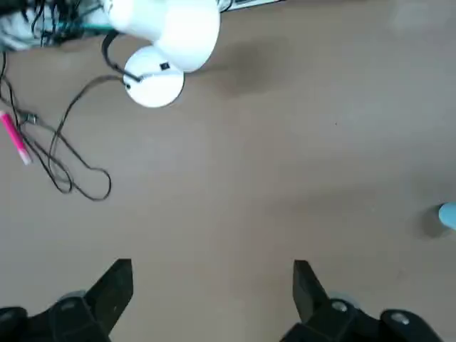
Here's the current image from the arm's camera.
**Question:** how much the gripper must go left-right, up-down and front-back for touching the white lamp at column 181, row 28? (in centimeters)
**Answer:** To touch the white lamp at column 181, row 28, the robot must shift its gripper 5.6 centimetres to the left, 20.9 centimetres up and 21.6 centimetres forward.

